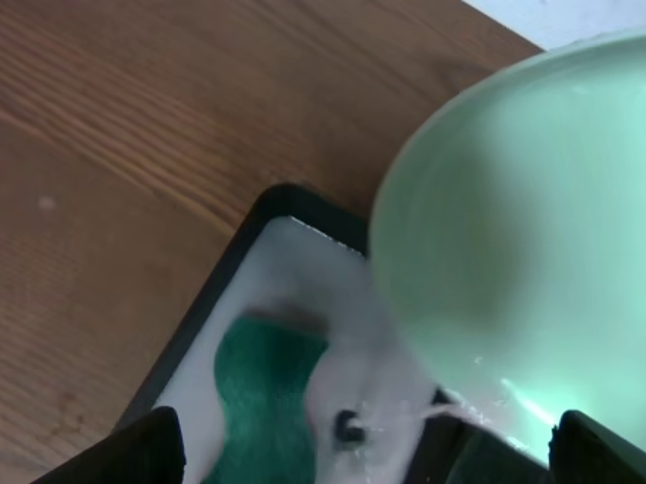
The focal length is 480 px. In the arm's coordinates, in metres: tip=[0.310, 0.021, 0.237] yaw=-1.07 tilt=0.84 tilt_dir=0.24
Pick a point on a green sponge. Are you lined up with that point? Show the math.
Green sponge: at (258, 483)
Where the gripper would land if lowered vertically: (263, 436)
Error right in the picture ≈ -0.001 m
Error up in the picture ≈ -0.025 m
Picture right, in the arm's axes = (cos(yaw), sin(yaw)) = (cos(-1.07), sin(-1.07)) = (0.480, -0.877)
Picture up, in the arm's axes = (-sin(yaw), cos(yaw)) = (0.877, 0.480)
Move = error right · picture right + error up · picture up = -0.001 · (0.480, -0.877) + (-0.025) · (0.877, 0.480) = (-0.022, -0.011) m
New position = tip + move = (0.310, 0.021) + (-0.022, -0.011) = (0.288, 0.010) m
Distance to move = √((-0.022)² + (-0.011)²) = 0.025 m
Lined up (within 0.02 m)? 0.025 ≥ 0.02, so no
